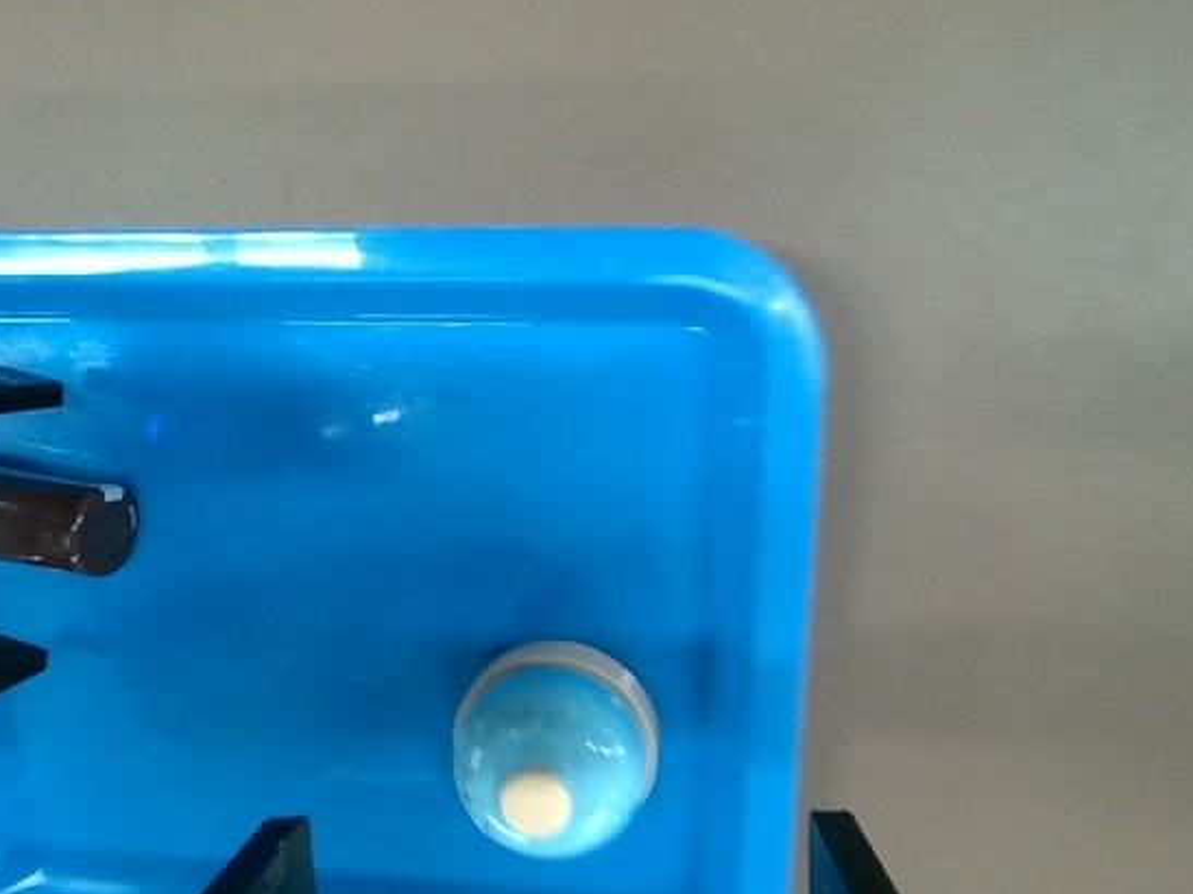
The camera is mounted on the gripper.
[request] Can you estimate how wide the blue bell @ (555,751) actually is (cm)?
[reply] approximately 6.2 cm
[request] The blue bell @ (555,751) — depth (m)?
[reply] approximately 0.237 m
